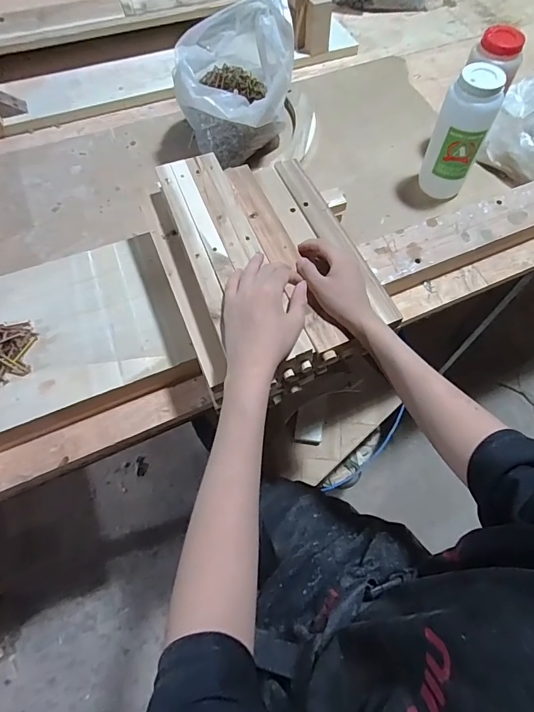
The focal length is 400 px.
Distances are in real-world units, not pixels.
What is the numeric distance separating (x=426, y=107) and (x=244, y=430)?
0.81 meters

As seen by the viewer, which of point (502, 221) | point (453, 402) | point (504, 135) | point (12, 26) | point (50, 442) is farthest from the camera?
point (12, 26)

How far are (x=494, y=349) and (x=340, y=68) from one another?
41.36 inches

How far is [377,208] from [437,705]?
66.3 centimetres

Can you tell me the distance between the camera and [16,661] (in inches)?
46.48

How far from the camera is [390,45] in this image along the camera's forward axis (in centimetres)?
89.1

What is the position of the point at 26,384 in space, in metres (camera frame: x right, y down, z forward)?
(-0.300, 0.032, 0.540)

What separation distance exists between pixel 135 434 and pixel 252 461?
26.7 cm

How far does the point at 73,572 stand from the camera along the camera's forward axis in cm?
126.4

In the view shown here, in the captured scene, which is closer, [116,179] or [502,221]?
[502,221]

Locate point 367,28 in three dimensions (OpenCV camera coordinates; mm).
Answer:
(258, -837, 915)

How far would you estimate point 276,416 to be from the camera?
34.56 inches

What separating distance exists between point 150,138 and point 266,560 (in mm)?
793

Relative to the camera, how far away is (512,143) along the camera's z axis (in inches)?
26.07

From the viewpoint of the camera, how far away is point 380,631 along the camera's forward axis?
1.021 feet

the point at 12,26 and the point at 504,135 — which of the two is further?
the point at 12,26

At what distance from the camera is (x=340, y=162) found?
2.391 feet

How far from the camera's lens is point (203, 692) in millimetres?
268

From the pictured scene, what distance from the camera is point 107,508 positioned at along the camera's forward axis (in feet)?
4.33

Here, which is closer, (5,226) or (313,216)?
(313,216)

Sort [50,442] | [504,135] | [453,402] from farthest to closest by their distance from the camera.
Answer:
[504,135], [50,442], [453,402]

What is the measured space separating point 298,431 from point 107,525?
0.76 metres

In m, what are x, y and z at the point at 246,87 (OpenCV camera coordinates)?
(-0.037, -0.523, 0.728)
